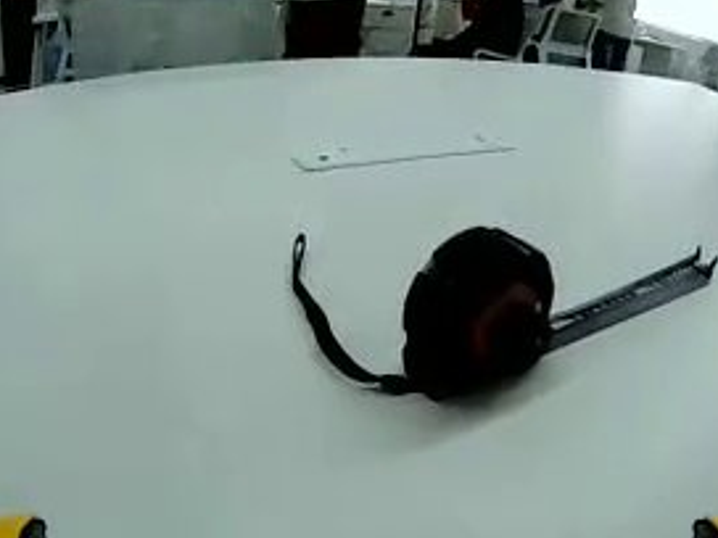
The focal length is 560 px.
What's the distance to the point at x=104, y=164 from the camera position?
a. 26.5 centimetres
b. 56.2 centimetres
b
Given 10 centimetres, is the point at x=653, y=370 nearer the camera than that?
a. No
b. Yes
a
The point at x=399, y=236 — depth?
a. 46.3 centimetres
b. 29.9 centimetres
a
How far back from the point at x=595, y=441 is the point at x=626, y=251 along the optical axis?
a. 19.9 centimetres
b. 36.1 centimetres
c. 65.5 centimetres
a
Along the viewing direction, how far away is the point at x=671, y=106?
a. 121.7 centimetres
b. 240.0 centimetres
a
